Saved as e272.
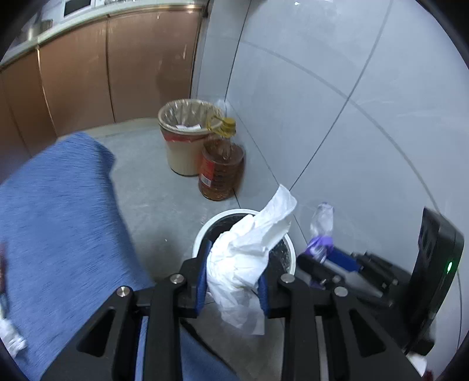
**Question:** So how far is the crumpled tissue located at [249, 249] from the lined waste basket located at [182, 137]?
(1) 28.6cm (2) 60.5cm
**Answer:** 2

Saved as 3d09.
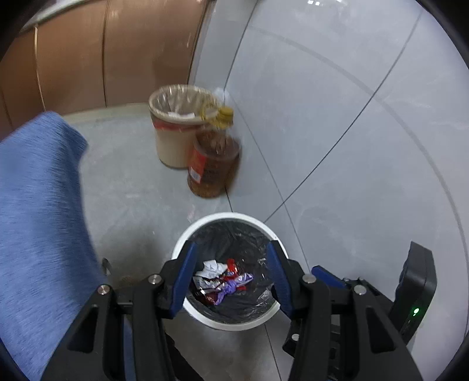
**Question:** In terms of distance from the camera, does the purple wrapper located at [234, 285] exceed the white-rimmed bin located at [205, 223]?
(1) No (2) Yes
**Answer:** 2

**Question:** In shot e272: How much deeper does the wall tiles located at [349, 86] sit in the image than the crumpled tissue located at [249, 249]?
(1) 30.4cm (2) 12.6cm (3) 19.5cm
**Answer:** 2

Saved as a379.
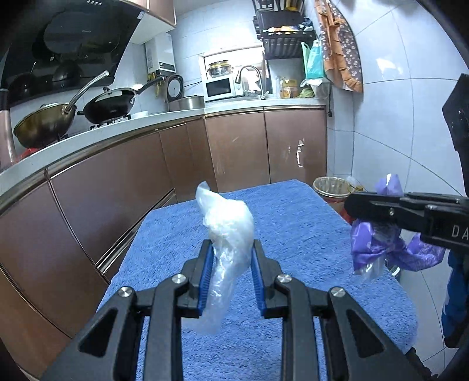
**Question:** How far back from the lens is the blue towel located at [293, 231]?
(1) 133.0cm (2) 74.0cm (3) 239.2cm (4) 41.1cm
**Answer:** 4

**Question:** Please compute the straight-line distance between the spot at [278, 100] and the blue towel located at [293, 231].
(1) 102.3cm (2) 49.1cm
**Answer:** 1

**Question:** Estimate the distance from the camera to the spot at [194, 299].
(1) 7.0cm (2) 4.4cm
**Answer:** 1

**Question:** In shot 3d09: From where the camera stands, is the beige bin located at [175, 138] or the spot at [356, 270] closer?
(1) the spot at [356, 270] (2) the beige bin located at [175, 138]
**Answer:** 1

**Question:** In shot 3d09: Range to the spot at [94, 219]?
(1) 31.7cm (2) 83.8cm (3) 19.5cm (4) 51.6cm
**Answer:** 4

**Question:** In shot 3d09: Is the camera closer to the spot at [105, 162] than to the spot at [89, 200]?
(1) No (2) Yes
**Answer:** 1

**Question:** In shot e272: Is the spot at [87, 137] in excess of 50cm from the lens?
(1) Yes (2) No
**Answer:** 2

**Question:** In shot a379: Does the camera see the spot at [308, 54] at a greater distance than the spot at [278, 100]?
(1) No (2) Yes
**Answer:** 1

